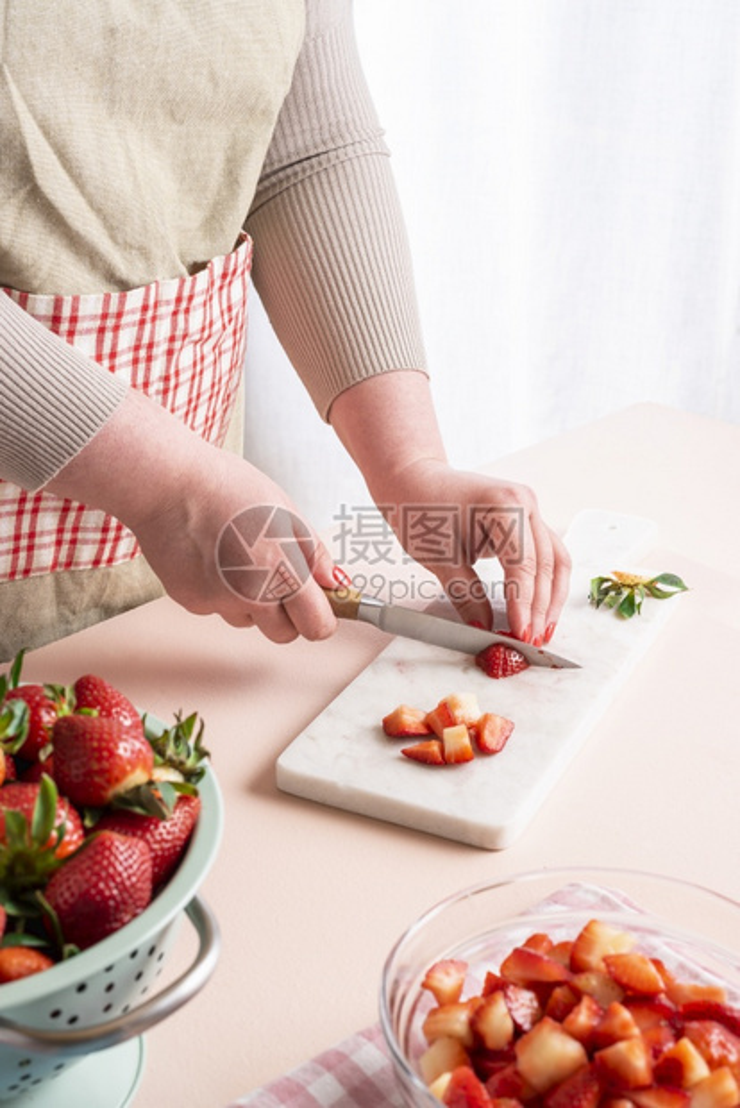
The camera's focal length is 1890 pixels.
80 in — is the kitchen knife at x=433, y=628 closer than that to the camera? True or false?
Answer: True.
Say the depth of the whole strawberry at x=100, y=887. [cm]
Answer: 77.9 cm.
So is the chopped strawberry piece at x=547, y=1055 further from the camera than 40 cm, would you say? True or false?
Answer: True.
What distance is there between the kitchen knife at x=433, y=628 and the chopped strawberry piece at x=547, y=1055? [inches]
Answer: 16.5 in.
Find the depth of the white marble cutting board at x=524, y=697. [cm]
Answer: 113.8 cm.
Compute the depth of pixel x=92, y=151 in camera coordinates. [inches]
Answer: 47.0 in.
